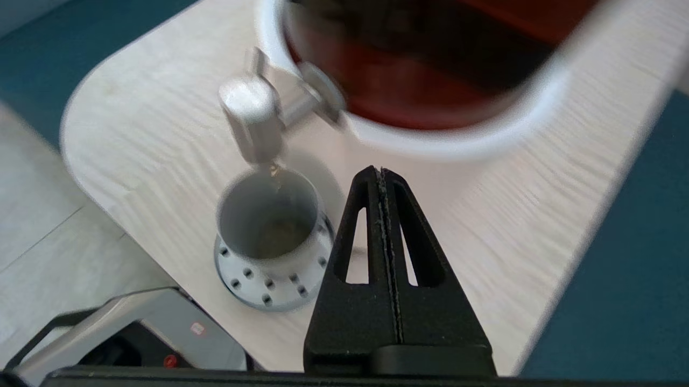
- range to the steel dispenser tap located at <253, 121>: 5.9 inches.
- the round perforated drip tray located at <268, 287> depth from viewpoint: 12.9 inches.
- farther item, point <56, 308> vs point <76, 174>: Point <56, 308>.
